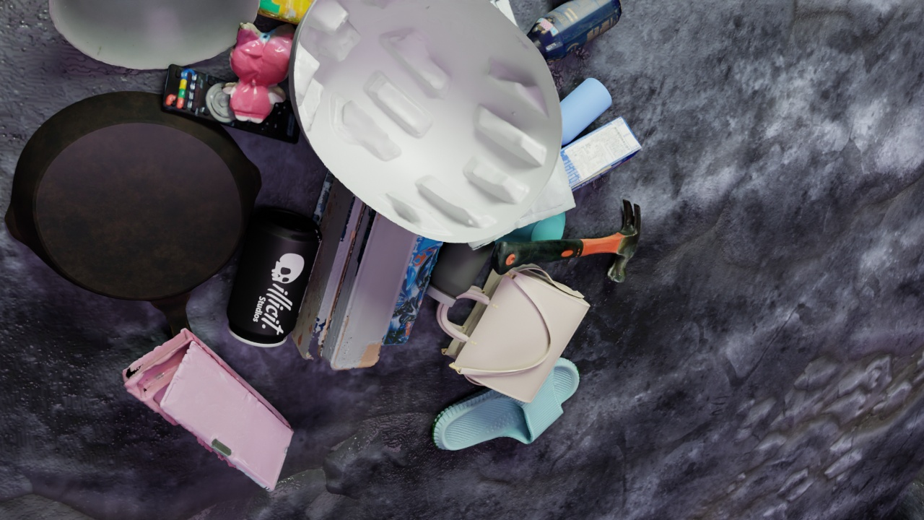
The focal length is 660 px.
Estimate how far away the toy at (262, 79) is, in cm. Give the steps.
Endpoints: (253, 24), (240, 120)
Actual size ≈ 9.8 cm
Size in the image = √((253 - 240)² + (120 - 24)²) = 97 px
Distance from the camera = focal length · actual size / size in the image = 660 · 9.8 / 97 = 66.7 cm
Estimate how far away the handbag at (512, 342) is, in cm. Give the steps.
Endpoints: (539, 266), (467, 379)
Actual size ≈ 19.4 cm
Size in the image = √((539 - 467)² + (379 - 266)²) = 134 px
Distance from the camera = focal length · actual size / size in the image = 660 · 19.4 / 134 = 95.6 cm
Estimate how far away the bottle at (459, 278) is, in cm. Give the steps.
Endpoints: (487, 244), (450, 306)
Actual size ≈ 9.7 cm
Size in the image = √((487 - 450)² + (306 - 244)²) = 72 px
Distance from the camera = focal length · actual size / size in the image = 660 · 9.7 / 72 = 88.9 cm
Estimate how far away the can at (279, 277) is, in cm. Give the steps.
Endpoints: (290, 210), (249, 344)
Actual size ≈ 16.1 cm
Size in the image = √((290 - 249)² + (344 - 210)²) = 140 px
Distance from the camera = focal length · actual size / size in the image = 660 · 16.1 / 140 = 75.9 cm
